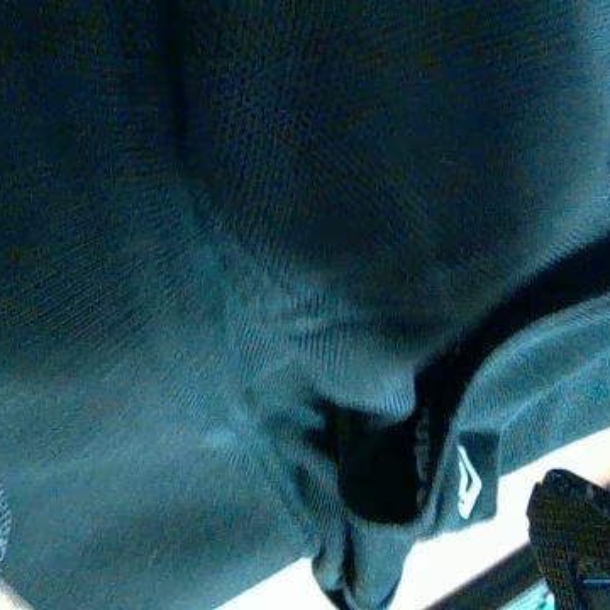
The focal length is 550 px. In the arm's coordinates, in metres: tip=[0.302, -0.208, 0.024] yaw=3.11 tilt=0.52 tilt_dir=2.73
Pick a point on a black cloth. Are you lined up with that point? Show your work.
Black cloth: at (219, 268)
Going straight down, the gripper lands at: (199, 390)
Offset right in the picture ~ 0.006 m
Offset up in the picture ~ 0.027 m
Picture right, in the arm's axes = (cos(yaw), sin(yaw)) = (cos(3.11), sin(3.11)) = (-1.000, 0.032)
Picture up, in the arm's axes = (-sin(yaw), cos(yaw)) = (-0.032, -1.000)
Move = offset right * picture right + offset up * picture up = 0.006 * (-1.000, 0.032) + 0.027 * (-0.032, -1.000) = (-0.007, -0.027) m
Target = tip + move = (0.302, -0.208) + (-0.007, -0.027) = (0.295, -0.235) m
Length of the move = sqrt((-0.007)**2 + (-0.027)**2) = 0.028 m
Lined up (within 0.02 m)? 0.028 >= 0.02, so no
